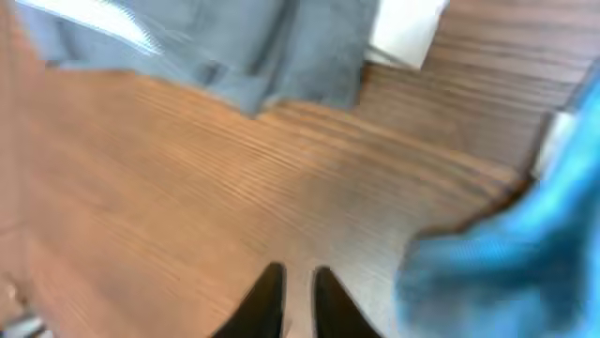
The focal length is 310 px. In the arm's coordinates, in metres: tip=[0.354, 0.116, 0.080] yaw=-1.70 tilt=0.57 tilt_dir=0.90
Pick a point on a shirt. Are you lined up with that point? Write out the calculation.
Shirt: pixel (507, 263)
Going straight down, the gripper lands at: (376, 206)
Error right in the picture ≈ 0.065 m
Error up in the picture ≈ -0.017 m
Picture right, in the arm's axes = (cos(yaw), sin(yaw)) = (cos(-1.70), sin(-1.70)) = (-0.129, -0.992)
Picture up, in the arm's axes = (-sin(yaw), cos(yaw)) = (0.992, -0.129)
Move = error right · picture right + error up · picture up = 0.065 · (-0.129, -0.992) + (-0.017) · (0.992, -0.129) = (-0.025, -0.062) m
Target = tip + move = (0.354, 0.116) + (-0.025, -0.062) = (0.329, 0.054) m
Distance to move = √((-0.025)² + (-0.062)²) = 0.067 m
Lined up (within 0.02 m)? 0.067 ≥ 0.02, so no
